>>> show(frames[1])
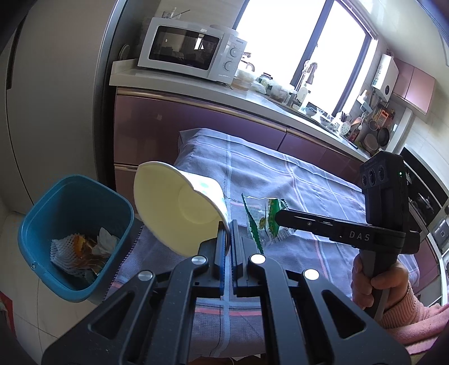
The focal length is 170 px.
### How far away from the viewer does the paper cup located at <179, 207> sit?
5.7 in

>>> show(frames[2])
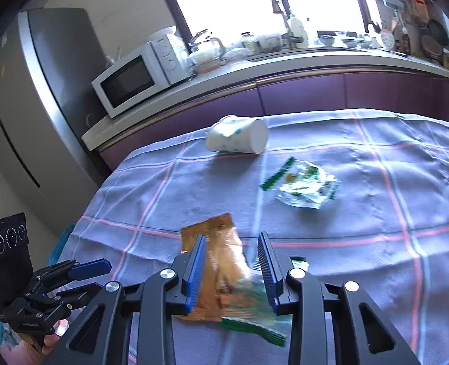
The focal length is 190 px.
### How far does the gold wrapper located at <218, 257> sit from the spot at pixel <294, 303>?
4.2 in

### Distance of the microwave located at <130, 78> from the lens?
27.2 in

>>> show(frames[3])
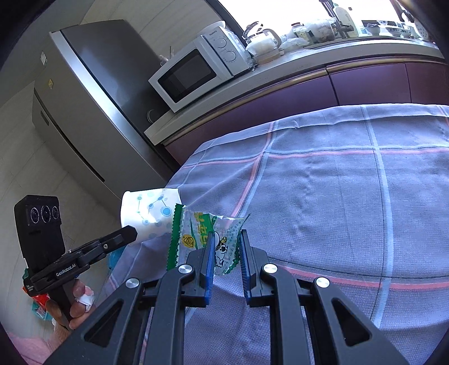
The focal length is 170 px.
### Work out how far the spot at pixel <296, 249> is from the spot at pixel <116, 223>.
64.7 in

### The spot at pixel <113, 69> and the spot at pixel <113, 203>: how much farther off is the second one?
22.5 in

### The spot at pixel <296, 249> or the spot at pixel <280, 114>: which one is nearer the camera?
The spot at pixel <296, 249>

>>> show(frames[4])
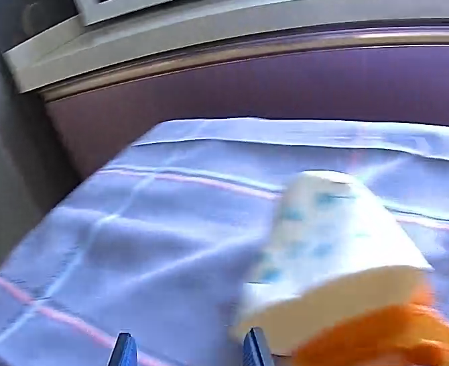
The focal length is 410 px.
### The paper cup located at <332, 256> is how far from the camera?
6.9 in

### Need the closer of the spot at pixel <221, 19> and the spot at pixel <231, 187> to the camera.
The spot at pixel <231, 187>

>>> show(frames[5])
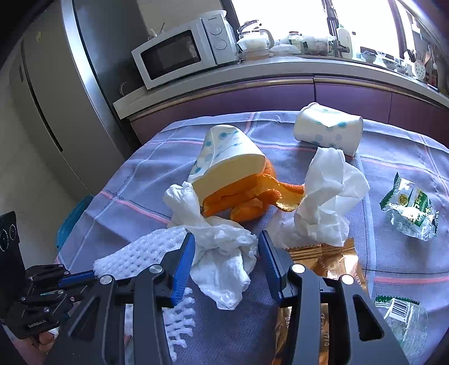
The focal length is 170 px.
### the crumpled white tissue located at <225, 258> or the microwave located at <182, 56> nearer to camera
The crumpled white tissue

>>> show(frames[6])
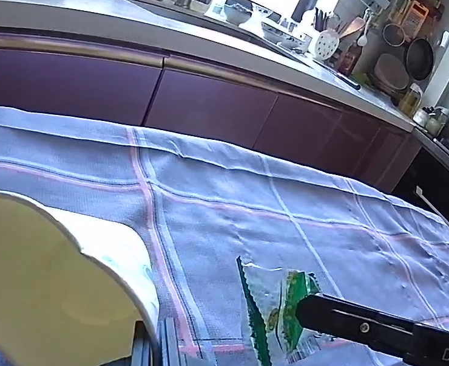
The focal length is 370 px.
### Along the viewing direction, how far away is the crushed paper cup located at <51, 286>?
5.0 in

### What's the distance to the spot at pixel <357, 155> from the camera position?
55.7 in

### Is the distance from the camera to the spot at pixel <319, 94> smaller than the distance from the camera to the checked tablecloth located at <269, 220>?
No

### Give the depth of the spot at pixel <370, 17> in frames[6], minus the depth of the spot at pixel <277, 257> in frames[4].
60.5 in

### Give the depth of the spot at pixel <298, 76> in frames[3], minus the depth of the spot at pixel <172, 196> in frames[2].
4.9 in

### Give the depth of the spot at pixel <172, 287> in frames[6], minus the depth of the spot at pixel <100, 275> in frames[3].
-33.4 in

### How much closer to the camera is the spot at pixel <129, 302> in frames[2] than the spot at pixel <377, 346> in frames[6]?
4.3 in

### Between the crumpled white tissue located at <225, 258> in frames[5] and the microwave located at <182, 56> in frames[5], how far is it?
31.5 in

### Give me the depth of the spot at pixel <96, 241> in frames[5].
7.3 in

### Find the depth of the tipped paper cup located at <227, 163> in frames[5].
5.6 in

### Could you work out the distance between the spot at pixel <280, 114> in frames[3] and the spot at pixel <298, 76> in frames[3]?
5.8 in

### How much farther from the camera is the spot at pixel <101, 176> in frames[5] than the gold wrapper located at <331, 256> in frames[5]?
25.6 in

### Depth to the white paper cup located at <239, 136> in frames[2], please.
10.3 in

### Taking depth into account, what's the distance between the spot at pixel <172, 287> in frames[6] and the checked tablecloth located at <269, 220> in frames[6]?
6.4 in

